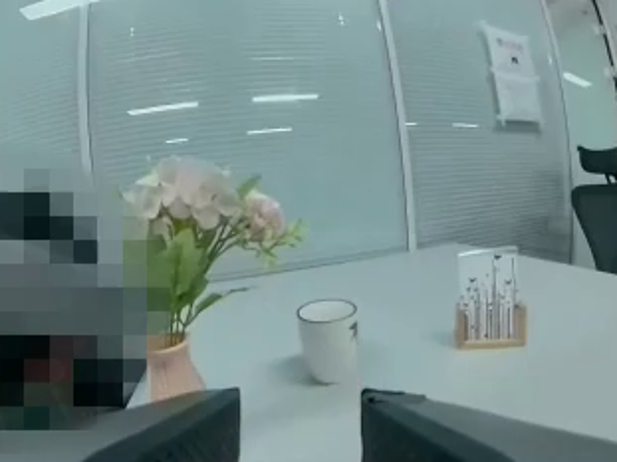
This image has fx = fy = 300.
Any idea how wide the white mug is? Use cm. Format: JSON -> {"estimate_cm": 6.7}
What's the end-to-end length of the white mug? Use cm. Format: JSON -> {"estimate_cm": 11.2}
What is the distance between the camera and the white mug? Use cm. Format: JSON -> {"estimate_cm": 35.1}
